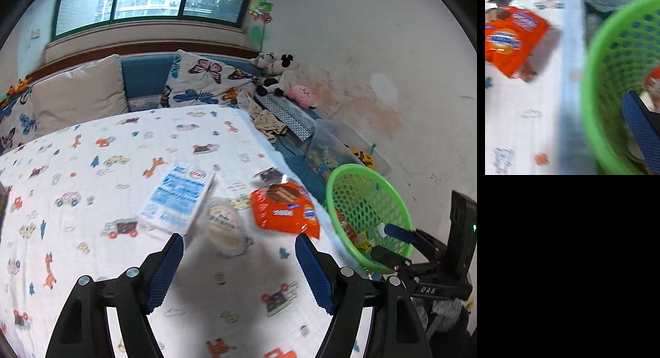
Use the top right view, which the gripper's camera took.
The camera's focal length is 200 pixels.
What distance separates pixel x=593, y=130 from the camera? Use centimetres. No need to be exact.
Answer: 18
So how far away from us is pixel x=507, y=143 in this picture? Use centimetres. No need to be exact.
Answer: 19
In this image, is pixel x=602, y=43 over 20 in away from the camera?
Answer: No.
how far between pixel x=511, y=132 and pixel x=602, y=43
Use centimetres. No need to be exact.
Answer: 14
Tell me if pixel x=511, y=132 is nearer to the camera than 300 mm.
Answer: Yes.
